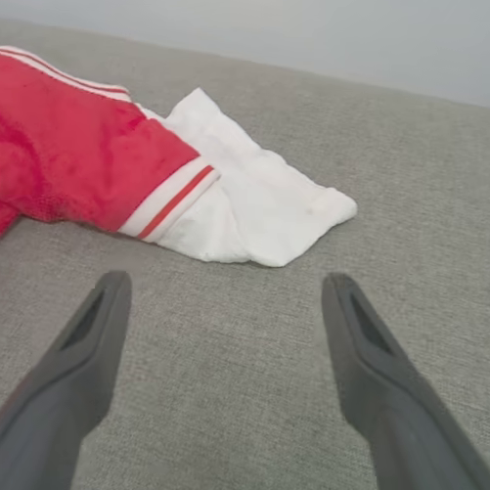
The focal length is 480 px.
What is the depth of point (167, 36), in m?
0.607
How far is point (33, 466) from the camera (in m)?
0.064
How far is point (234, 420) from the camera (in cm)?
19.5
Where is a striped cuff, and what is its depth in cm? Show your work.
Location: (187, 184)
Edges: (135, 236), (207, 163)
Size in the image = √((207 - 135)² + (236 - 163)²) = 103 px
Real size ≈ 5.1 cm
Depth = focal length · real size / size in the image = 480 · 5.1 / 103 = 23.8 cm
